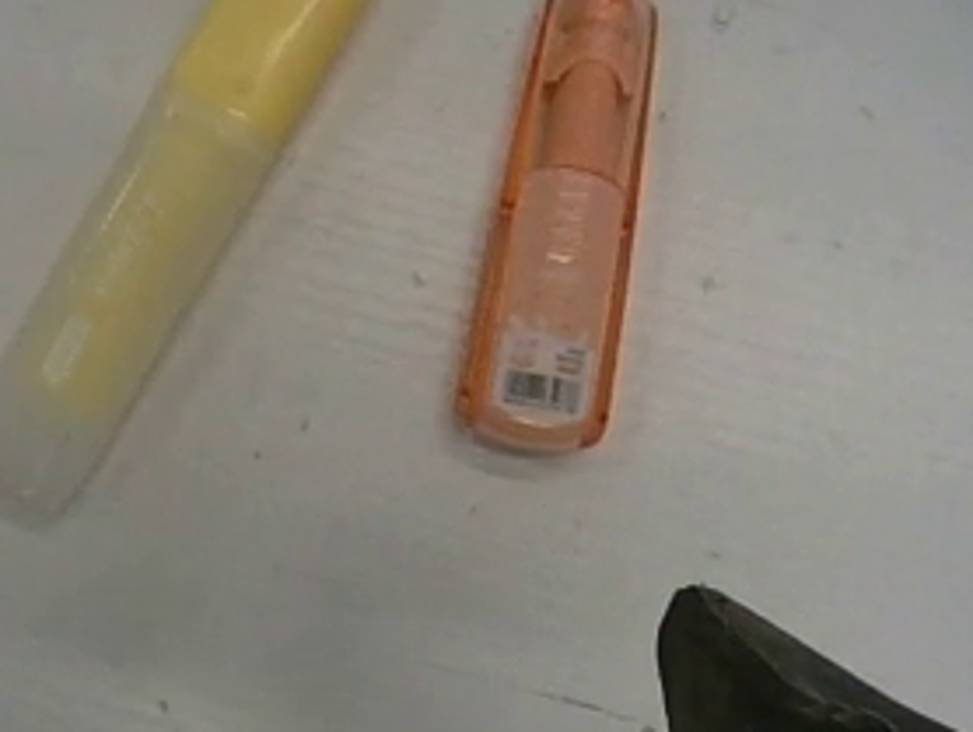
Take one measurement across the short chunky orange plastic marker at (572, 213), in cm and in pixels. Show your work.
Actual size ~ 2.3 cm
Edge pixels: (503, 203), (634, 222)
Apparent size = sqrt((634 - 503)**2 + (222 - 203)**2) = 132 px
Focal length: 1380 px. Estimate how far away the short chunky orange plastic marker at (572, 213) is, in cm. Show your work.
Depth = focal length * actual size / apparent size = 1380 * 2.3 / 132 = 24.0 cm
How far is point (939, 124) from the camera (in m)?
0.25
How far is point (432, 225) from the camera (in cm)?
25.3
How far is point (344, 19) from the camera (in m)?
0.24
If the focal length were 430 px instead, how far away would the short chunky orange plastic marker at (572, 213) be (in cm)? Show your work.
Depth = focal length * actual size / apparent size = 430 * 2.3 / 132 = 7.5 cm
